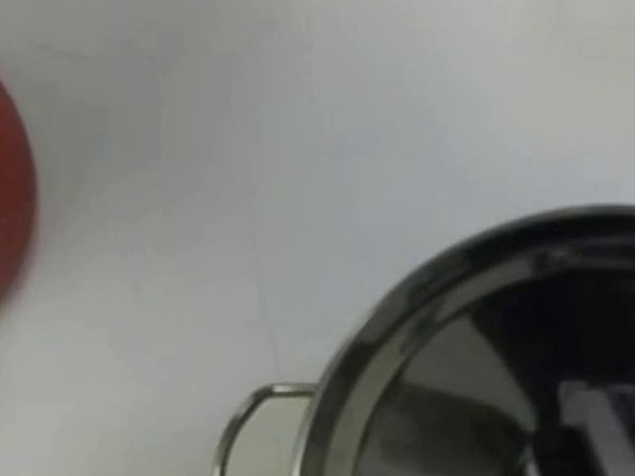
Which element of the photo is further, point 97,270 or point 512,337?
point 97,270

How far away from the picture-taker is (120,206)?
0.260 meters

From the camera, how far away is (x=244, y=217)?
0.838ft

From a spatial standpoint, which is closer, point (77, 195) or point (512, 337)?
point (512, 337)

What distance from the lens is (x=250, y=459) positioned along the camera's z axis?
0.257 meters

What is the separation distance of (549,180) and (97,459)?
11.9 cm

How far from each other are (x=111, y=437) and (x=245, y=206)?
61mm

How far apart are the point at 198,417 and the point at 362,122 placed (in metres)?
0.075

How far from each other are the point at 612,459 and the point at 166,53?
151 mm

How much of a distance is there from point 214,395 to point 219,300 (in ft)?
0.071

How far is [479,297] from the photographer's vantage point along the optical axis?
0.180 metres

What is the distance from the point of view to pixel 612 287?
0.178 meters

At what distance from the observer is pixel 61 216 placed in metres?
0.262

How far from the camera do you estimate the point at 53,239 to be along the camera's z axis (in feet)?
0.859

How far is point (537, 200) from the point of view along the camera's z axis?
0.805 ft

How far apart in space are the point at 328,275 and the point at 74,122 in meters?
0.065

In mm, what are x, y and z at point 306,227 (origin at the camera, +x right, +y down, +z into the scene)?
(-2, -2, 253)

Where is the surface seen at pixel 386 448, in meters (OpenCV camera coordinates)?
(0.011, 0.034, 0.183)

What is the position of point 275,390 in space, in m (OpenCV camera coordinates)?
(-0.009, 0.034, 0.255)

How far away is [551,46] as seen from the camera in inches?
9.62
